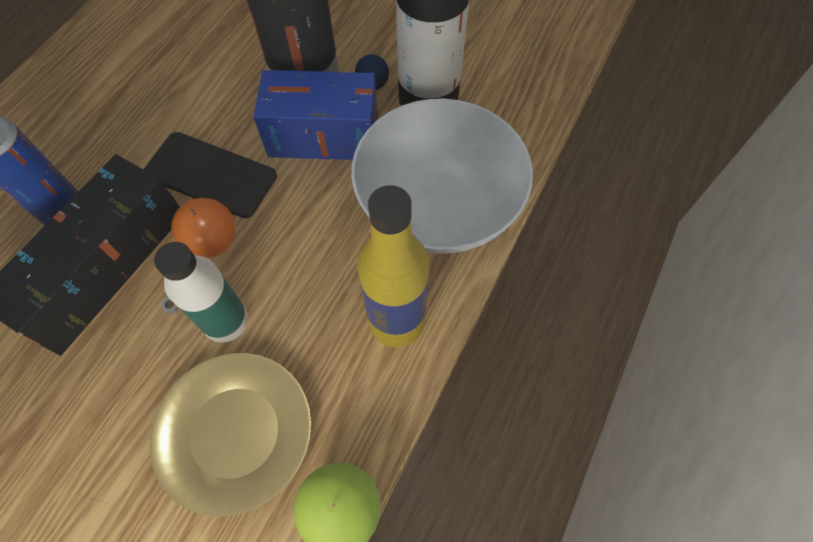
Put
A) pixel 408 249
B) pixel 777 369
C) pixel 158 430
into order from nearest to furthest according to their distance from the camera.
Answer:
pixel 408 249 → pixel 158 430 → pixel 777 369

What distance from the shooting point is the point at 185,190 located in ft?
2.19

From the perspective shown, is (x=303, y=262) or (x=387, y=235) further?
(x=303, y=262)

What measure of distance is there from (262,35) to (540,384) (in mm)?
908

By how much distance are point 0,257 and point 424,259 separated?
495mm

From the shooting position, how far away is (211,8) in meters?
0.80

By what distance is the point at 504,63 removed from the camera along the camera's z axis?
2.486 feet

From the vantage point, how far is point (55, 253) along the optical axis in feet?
1.84

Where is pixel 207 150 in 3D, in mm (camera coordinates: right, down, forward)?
(-238, -144, 691)

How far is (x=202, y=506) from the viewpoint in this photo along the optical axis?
1.700ft

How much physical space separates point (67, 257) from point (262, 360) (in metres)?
0.21

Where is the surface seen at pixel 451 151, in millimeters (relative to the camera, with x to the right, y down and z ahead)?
(53, -141, 679)

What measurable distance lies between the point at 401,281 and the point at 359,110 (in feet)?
0.84

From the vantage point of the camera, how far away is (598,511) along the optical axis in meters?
0.97

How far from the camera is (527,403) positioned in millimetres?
1233

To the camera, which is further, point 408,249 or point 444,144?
point 444,144

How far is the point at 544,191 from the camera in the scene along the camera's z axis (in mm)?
1458
